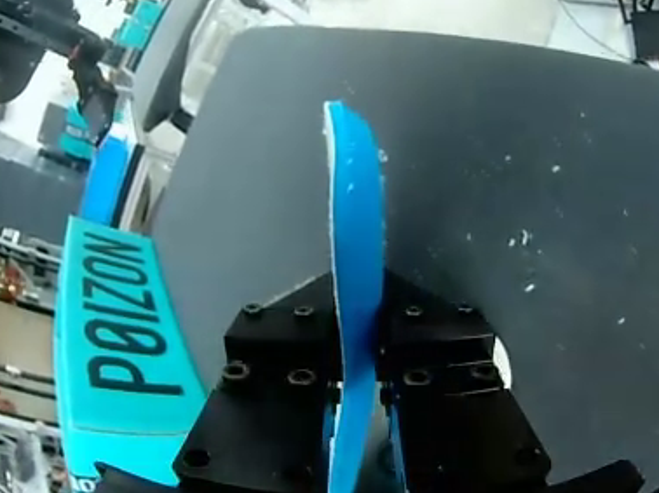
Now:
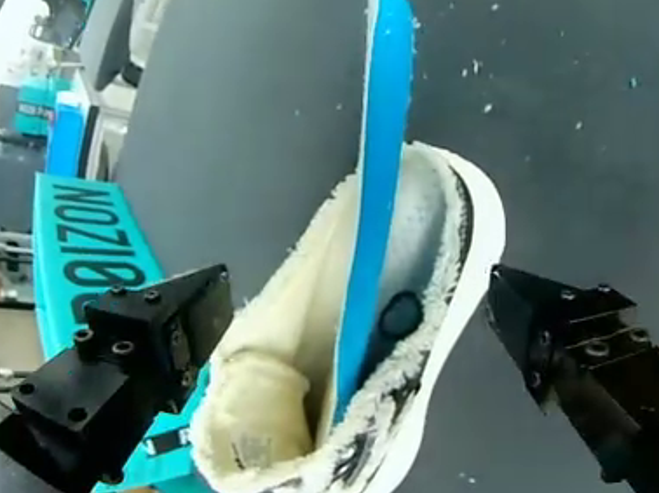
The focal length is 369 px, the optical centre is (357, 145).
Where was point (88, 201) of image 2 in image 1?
[118, 255]
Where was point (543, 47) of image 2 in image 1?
[598, 226]
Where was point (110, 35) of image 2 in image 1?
[162, 77]
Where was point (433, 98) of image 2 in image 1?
[471, 262]
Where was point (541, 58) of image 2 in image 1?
[594, 238]
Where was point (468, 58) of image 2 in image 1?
[517, 228]
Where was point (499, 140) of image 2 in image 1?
[533, 322]
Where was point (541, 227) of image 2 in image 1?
[556, 412]
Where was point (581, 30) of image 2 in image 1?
[643, 209]
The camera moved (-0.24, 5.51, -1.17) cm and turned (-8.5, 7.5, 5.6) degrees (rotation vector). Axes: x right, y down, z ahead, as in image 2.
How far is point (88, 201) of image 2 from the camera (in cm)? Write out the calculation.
In image 1: (118, 255)
Lens distortion: too large to triangulate
Depth: about 44.0 cm
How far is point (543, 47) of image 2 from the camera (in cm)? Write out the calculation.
In image 1: (598, 226)
Lens distortion: too large to triangulate
Depth: about 16.7 cm
